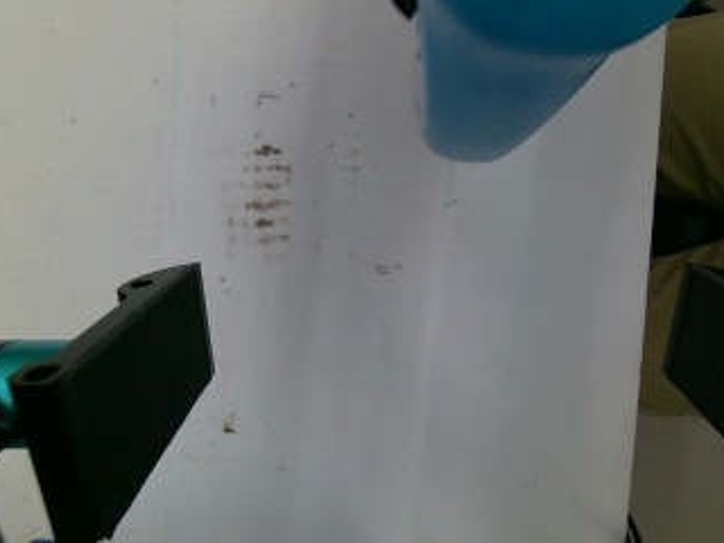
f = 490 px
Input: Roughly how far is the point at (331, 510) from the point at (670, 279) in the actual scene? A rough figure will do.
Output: around 36 cm
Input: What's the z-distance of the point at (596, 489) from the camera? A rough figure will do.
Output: around 30 cm
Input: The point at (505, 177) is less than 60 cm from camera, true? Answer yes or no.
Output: yes
